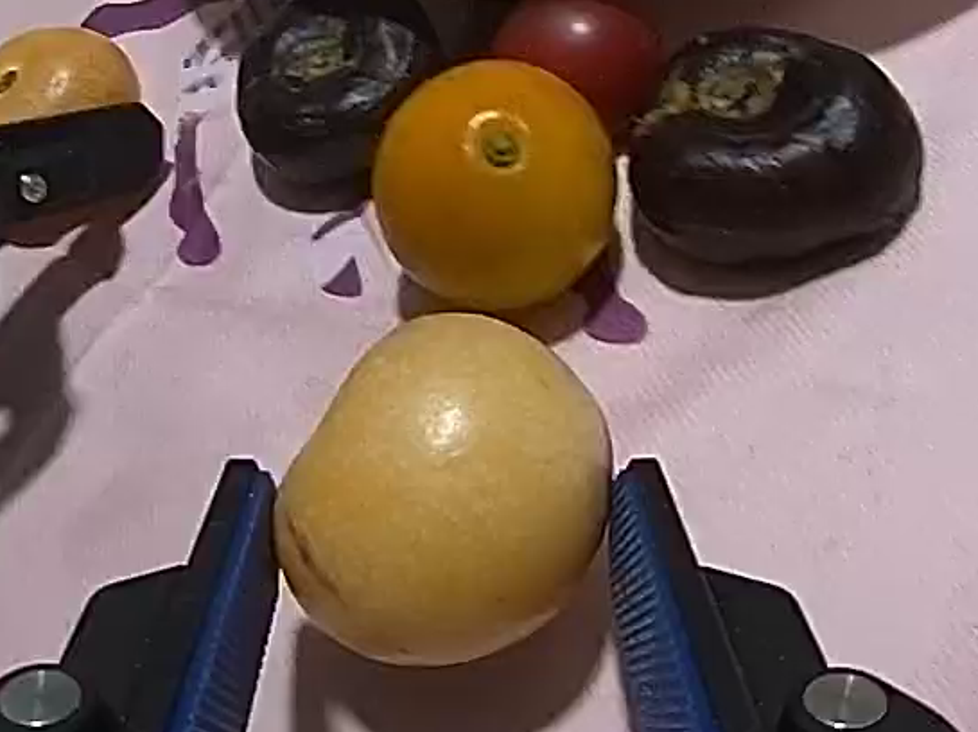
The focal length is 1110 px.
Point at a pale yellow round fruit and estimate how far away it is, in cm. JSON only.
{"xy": [440, 490], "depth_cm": 11.0}
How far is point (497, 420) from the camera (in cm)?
11.4
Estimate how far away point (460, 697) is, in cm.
13.3
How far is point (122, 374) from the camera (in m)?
0.19
